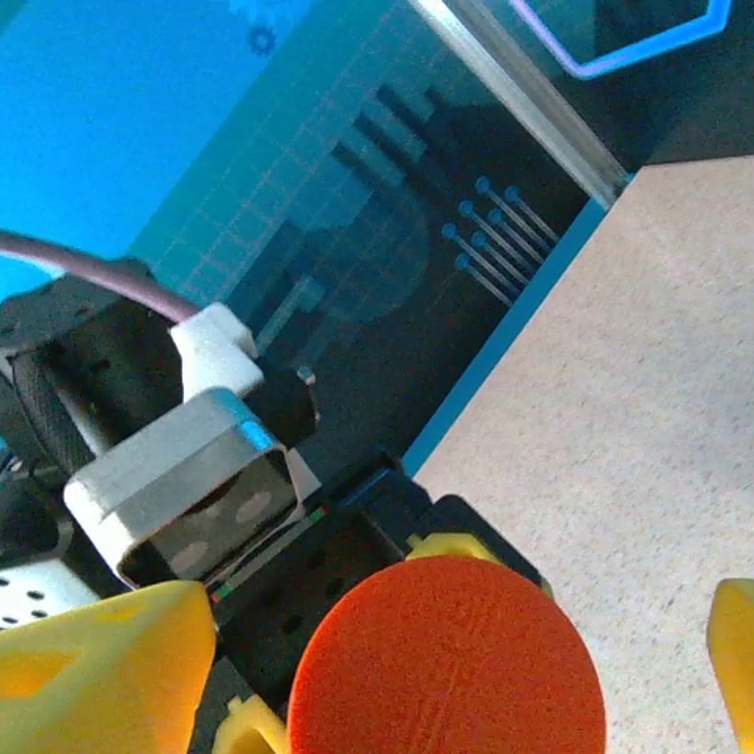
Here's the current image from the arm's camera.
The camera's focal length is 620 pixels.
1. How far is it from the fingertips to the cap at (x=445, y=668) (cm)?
0.9cm
